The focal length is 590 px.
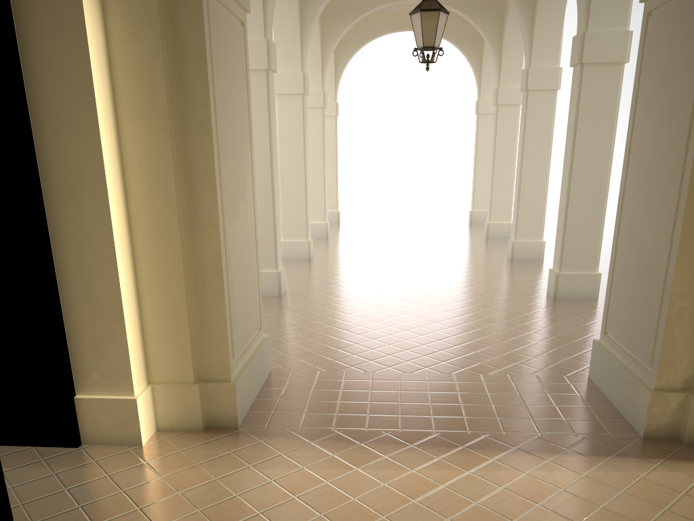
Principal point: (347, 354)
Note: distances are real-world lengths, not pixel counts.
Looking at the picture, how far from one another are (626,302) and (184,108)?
4.25 m

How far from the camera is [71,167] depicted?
4342 mm

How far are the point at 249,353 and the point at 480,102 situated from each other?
16.9 meters

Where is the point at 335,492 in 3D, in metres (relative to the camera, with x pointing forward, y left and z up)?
(4.28, 0.09, -0.99)

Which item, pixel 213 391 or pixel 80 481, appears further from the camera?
pixel 213 391

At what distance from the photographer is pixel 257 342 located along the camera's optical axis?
245 inches

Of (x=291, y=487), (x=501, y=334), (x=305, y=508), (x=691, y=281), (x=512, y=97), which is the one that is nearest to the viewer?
(x=305, y=508)

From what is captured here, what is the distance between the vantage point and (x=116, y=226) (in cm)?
452

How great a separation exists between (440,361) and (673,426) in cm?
261

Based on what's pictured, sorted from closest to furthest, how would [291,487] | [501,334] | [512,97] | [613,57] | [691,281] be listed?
[291,487]
[691,281]
[501,334]
[613,57]
[512,97]

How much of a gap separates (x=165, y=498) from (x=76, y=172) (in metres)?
2.46

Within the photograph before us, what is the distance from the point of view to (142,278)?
488cm

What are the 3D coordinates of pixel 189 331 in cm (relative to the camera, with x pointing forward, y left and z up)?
(501, 133, 20)

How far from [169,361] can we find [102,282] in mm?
872

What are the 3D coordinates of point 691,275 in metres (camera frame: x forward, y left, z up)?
(4.64, -2.70, 0.63)

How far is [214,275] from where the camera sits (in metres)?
4.93

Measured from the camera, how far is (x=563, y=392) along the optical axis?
6038 mm

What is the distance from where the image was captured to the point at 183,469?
462 cm

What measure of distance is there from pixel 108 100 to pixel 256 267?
7.15 ft

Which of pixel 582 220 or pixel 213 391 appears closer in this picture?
pixel 213 391

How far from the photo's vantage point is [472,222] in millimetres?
20784

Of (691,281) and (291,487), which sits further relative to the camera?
(691,281)

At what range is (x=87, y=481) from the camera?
4457mm
